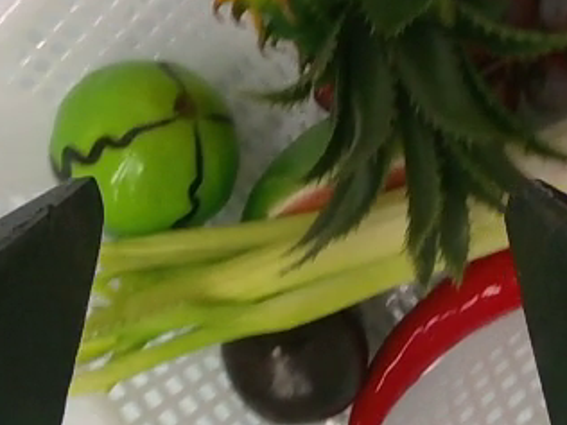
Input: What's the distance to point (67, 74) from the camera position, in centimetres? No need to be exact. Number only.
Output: 30
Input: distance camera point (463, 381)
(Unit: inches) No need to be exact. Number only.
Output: 11
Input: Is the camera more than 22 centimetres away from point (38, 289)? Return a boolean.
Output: false
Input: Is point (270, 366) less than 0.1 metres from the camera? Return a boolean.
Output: false
